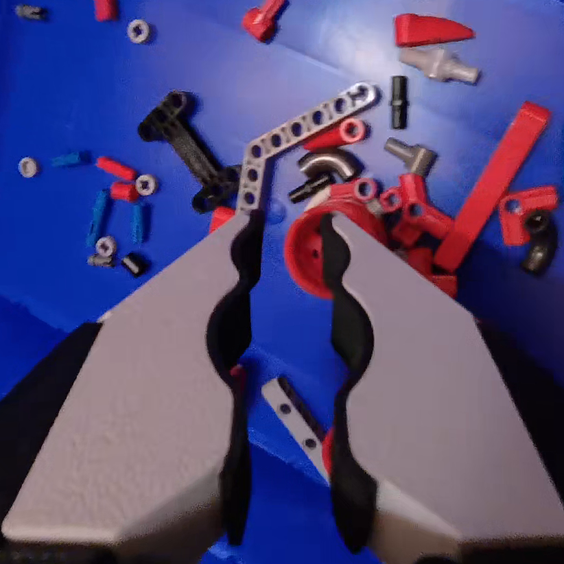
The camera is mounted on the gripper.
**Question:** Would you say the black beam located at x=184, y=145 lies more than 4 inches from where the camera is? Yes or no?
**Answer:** yes

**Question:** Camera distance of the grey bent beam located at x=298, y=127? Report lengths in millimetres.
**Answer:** 184 millimetres

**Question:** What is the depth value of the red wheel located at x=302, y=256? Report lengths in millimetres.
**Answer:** 181 millimetres

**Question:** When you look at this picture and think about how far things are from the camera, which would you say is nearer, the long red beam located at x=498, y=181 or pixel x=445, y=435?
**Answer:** pixel x=445, y=435

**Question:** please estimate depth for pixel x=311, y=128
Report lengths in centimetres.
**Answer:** 17.8 centimetres

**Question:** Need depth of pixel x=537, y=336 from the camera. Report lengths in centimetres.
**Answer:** 17.7 centimetres

